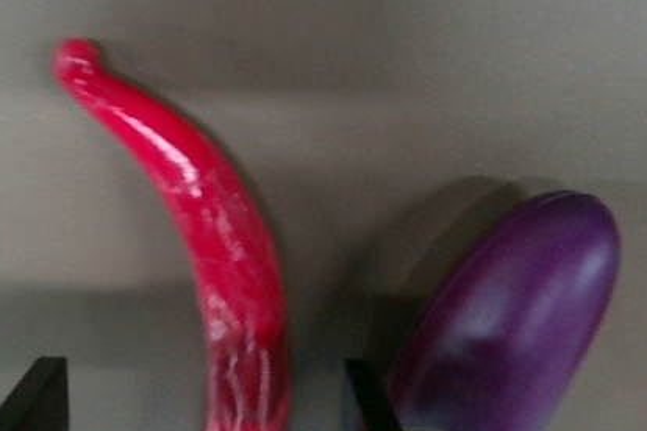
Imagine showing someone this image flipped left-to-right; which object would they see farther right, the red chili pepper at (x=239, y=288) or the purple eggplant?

the red chili pepper

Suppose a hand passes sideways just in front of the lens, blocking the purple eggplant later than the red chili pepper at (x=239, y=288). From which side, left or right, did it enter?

left

